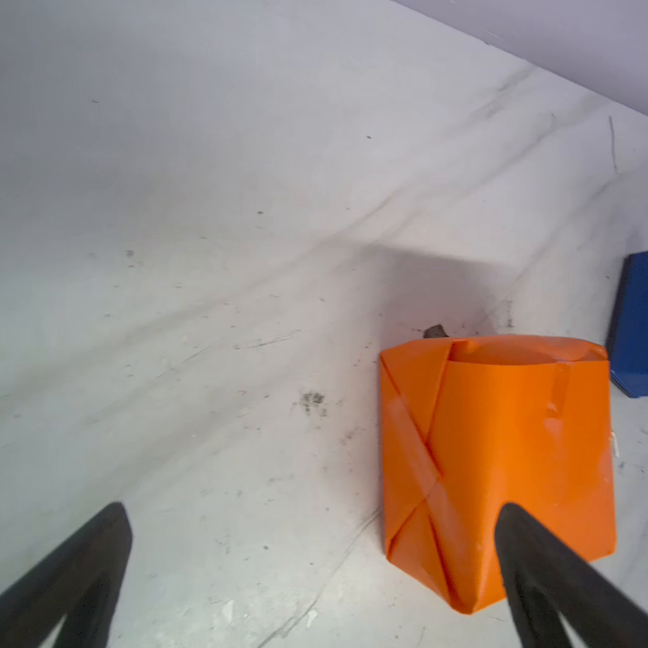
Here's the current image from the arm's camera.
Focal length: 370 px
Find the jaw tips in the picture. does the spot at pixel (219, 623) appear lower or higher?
In the picture, the spot at pixel (219, 623) appears lower than the jaw tips.
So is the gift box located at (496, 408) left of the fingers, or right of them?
The answer is right.
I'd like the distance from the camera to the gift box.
20.2 cm from the camera.
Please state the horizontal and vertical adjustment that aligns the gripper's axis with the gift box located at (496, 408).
The gripper should go 10.2 cm right and 4.4 cm down.
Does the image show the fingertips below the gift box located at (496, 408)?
Yes.
